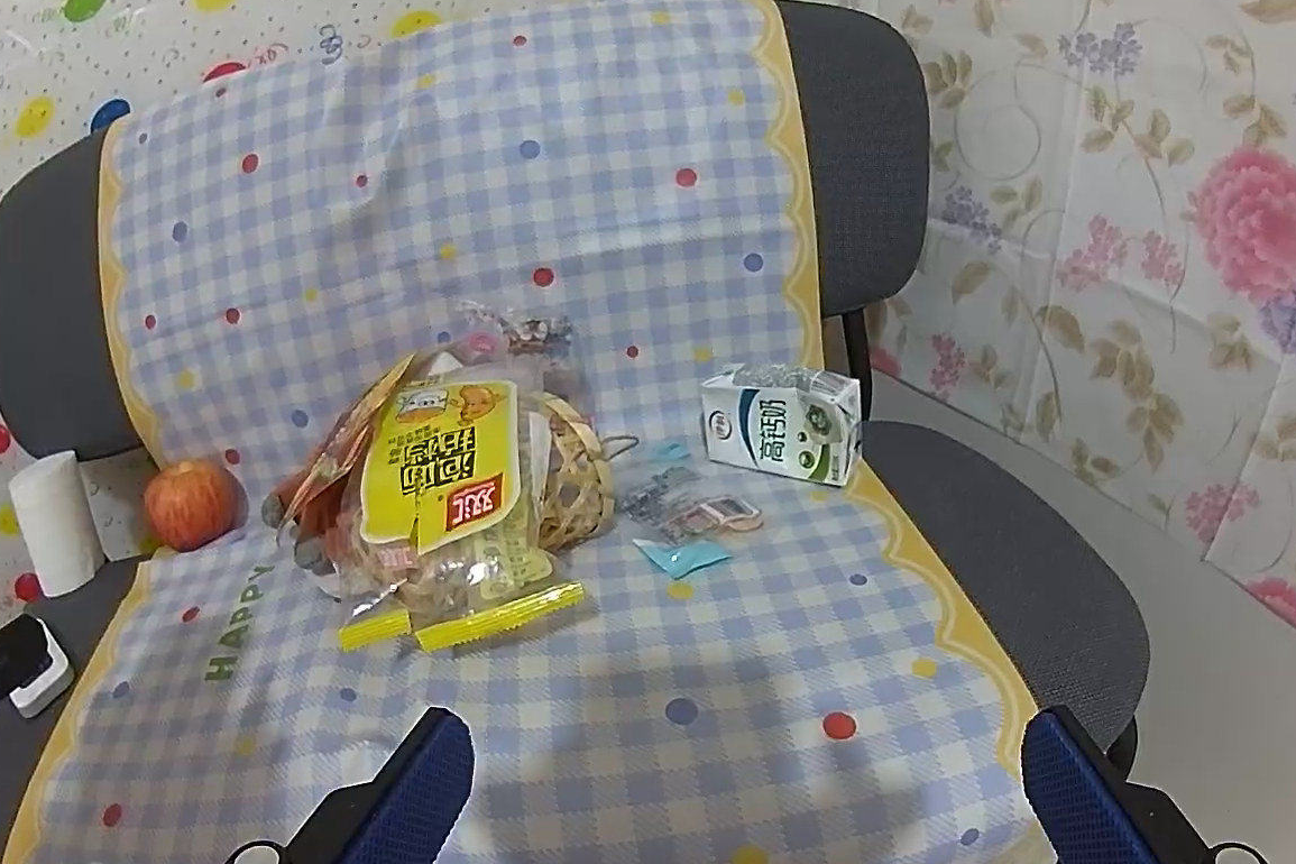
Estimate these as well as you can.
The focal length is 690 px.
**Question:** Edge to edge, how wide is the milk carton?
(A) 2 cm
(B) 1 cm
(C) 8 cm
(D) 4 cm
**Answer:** C

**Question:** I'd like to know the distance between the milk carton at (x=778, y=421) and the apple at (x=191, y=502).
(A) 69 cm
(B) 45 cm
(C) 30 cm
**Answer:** B

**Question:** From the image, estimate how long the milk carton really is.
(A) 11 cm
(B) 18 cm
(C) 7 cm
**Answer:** A

